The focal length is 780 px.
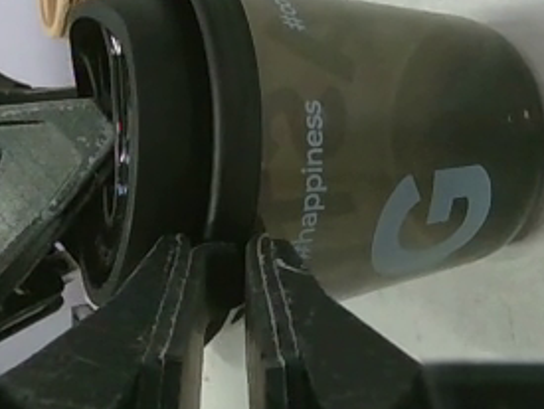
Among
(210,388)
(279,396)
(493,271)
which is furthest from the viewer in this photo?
(210,388)

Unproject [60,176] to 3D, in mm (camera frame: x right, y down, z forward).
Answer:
(-50, -7, 183)

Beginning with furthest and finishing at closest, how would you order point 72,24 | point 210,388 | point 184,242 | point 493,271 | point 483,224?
point 210,388 > point 493,271 > point 483,224 > point 72,24 > point 184,242

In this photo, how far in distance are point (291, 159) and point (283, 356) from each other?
0.070 m

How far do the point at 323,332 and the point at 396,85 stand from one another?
8.6cm

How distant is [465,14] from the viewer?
22.0cm

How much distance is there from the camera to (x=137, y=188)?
152 millimetres

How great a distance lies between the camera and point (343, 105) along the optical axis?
15.9 centimetres

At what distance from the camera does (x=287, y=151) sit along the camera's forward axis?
15.2cm

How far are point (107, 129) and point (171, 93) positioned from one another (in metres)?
0.029

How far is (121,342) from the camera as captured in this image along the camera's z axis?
9.1 centimetres

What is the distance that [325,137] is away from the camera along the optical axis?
0.513 ft

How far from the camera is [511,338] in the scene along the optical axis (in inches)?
8.54

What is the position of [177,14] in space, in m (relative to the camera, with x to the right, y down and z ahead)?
(-0.020, -0.039, 0.157)

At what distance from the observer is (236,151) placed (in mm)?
145

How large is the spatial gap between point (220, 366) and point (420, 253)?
0.259m

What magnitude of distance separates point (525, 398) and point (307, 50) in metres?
0.133

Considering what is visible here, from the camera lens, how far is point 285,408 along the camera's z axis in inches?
3.21

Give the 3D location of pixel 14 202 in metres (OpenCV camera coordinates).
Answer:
(-0.064, -0.001, 0.191)

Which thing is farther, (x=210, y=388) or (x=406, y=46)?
(x=210, y=388)

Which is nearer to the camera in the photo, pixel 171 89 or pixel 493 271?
pixel 171 89

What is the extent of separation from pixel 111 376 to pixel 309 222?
8.4 cm

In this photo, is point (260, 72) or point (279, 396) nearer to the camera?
point (279, 396)
